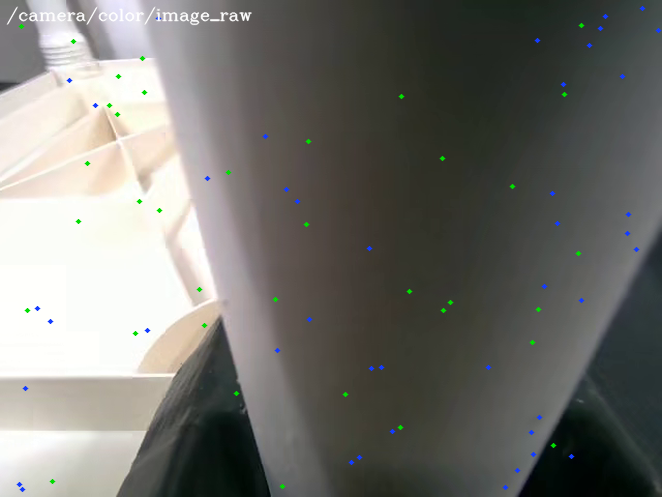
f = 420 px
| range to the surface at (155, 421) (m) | 0.062 |
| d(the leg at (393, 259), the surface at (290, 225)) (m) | 0.013 |
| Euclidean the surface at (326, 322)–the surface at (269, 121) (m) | 0.026 |
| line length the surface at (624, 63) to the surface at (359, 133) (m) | 0.026 |
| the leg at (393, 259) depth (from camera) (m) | 0.049 |
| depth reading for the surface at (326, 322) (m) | 0.055 |
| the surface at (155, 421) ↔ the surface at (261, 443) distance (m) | 0.016 |
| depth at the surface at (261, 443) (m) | 0.062 |
